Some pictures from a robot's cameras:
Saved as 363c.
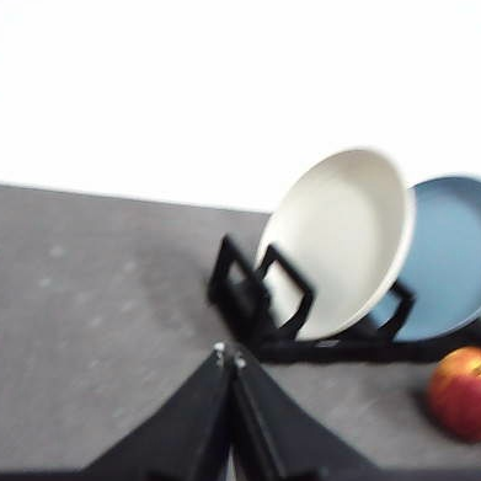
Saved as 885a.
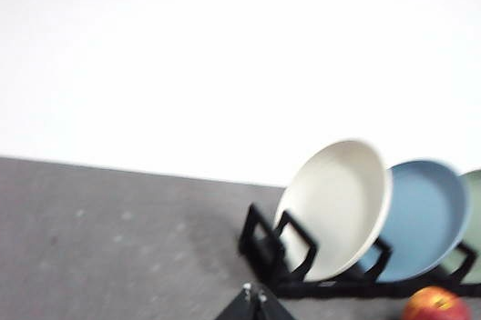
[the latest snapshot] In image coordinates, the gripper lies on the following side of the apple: left.
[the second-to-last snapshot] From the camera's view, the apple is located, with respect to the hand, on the right.
